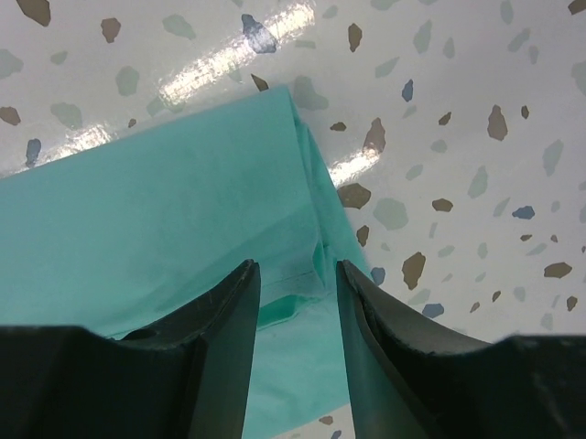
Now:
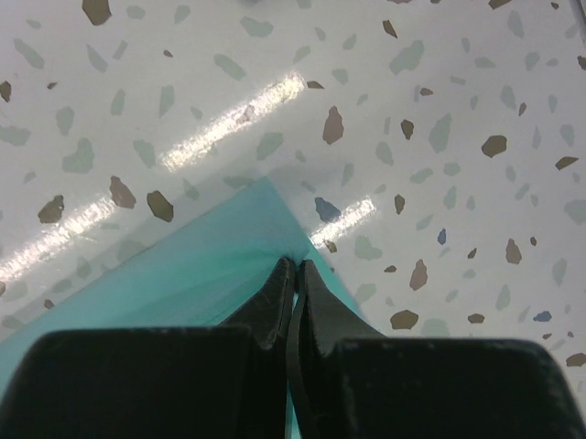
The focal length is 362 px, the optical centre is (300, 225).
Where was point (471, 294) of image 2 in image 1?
[438, 172]
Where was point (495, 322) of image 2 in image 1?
[466, 212]
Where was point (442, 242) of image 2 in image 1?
[408, 99]
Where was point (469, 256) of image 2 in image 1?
[440, 122]
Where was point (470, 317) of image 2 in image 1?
[435, 203]
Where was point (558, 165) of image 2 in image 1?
[574, 7]
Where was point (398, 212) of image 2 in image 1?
[352, 49]
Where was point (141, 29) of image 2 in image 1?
out of view
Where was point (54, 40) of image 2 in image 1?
out of view
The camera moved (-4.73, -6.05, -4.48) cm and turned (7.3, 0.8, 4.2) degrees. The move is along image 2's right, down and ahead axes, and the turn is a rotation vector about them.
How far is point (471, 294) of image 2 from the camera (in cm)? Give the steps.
Match in image 1: (438, 172)
Lens distortion: small
With the camera's turn undone = (438, 172) rotated by (-7.3, -0.8, -4.2) degrees = (428, 209)
Parallax in y = 209 − 294 = -85 px
Pixels from centre = 209 − 225 = -16 px
Depth = (focal length × move down − pixels from centre × move ahead) ÷ parallax = (362 × (-6.05) − (-16) × (-4.48)) ÷ (-85) = (-2190.1 − 71.68) ÷ (-85) = -2261.78 ÷ (-85) = 26.6 cm
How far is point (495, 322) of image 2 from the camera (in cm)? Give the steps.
Match in image 1: (466, 212)
Lens distortion: small
With the camera's turn undone = (466, 212) rotated by (-7.3, -0.8, -4.2) degrees = (460, 246)
Parallax in y = 246 − 322 = -76 px
Pixels from centre = 246 − 225 = 21 px
Depth = (focal length × move down − pixels from centre × move ahead) ÷ parallax = (362 × (-6.05) − 21 × (-4.48)) ÷ (-76) = (-2190.1 − (-94.08)) ÷ (-76) = -2096.02 ÷ (-76) = 27.6 cm
